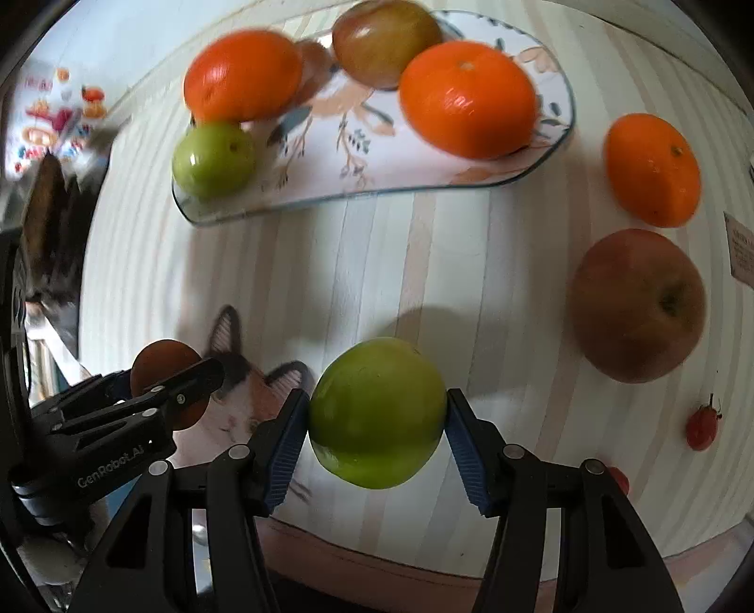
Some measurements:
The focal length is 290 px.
For a 7.9 centimetres opening, is the apple at pixel column 378, row 403 narrow enough? Yes or no? -> yes
Based on this photo, what's the distance between the apple at pixel column 378, row 403 and the orange at pixel column 467, row 98? [cm] Tell me briefly. -> Best guess: 11.9 centimetres.
distance from camera to the plate at pixel column 349, row 143? [cm] Tell me briefly. -> Looks like 14.9 centimetres.
